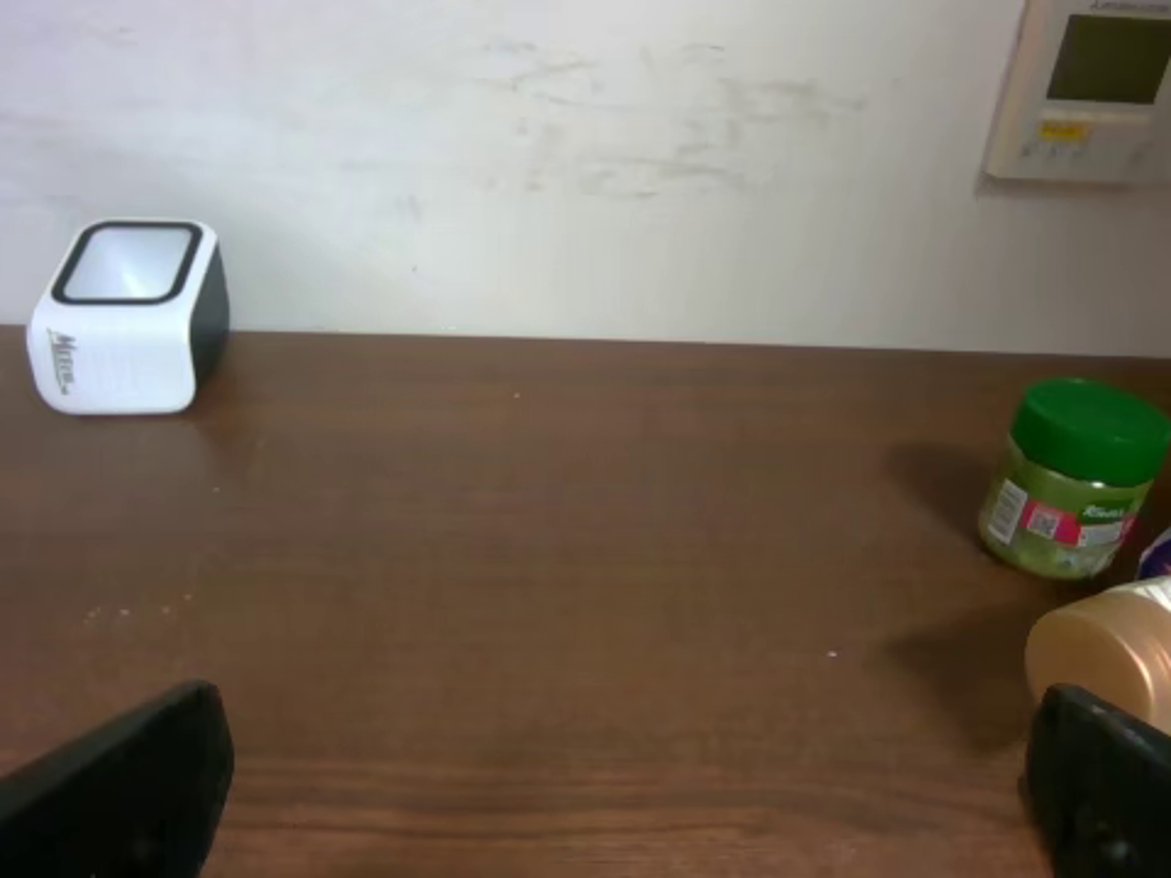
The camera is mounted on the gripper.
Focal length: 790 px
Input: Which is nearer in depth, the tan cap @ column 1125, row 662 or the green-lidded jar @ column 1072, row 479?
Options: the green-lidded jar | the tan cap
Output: the tan cap
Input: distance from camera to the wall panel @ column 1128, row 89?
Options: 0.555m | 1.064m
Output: 0.555m
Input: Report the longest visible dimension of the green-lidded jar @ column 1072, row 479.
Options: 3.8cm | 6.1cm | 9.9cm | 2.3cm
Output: 9.9cm
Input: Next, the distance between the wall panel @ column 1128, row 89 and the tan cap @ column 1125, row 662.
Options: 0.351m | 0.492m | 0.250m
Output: 0.492m
